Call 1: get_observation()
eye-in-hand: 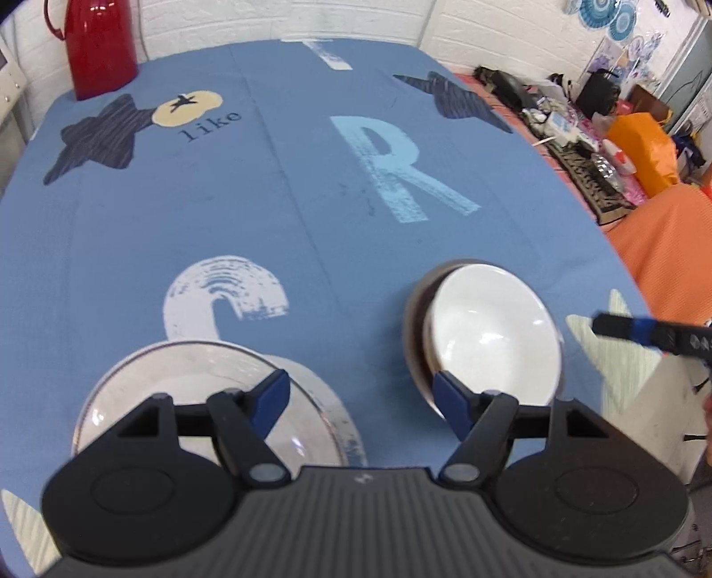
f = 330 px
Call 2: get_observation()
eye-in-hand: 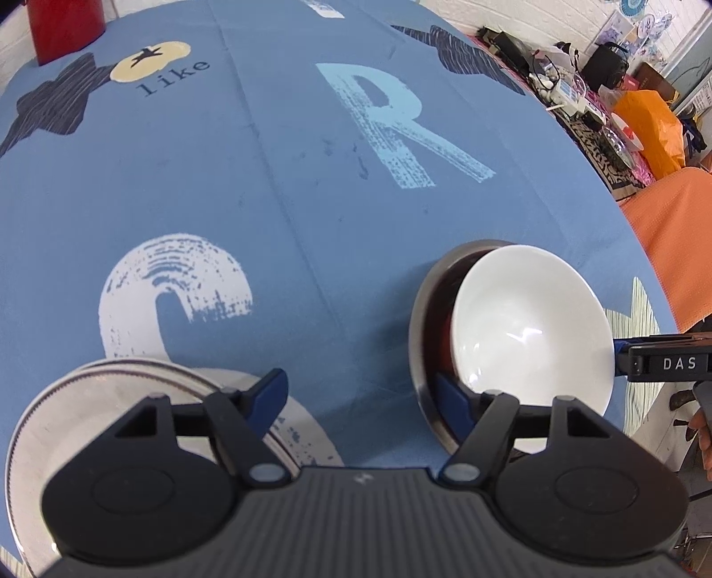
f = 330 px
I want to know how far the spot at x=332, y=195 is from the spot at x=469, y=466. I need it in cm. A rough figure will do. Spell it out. twenty-one centimetres
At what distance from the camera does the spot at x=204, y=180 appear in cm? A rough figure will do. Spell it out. twenty-one centimetres
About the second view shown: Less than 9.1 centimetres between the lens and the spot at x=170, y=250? no
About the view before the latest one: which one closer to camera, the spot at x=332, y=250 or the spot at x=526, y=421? the spot at x=526, y=421
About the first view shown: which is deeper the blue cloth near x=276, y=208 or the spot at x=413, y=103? the spot at x=413, y=103
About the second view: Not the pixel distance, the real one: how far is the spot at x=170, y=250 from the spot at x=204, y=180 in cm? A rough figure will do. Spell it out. six centimetres
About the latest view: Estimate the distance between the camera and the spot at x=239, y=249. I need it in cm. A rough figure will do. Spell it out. twenty centimetres
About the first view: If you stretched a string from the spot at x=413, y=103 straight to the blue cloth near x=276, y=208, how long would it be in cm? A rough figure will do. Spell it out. thirty-three centimetres
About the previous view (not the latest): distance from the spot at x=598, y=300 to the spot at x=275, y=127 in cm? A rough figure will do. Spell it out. forty-seven centimetres
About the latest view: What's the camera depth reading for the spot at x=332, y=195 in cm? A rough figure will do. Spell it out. twenty-three centimetres
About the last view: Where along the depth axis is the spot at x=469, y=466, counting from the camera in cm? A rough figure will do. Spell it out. six centimetres
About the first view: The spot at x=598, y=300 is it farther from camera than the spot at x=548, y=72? no
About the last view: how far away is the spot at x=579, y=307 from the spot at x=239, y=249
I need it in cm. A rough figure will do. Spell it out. twenty-one centimetres
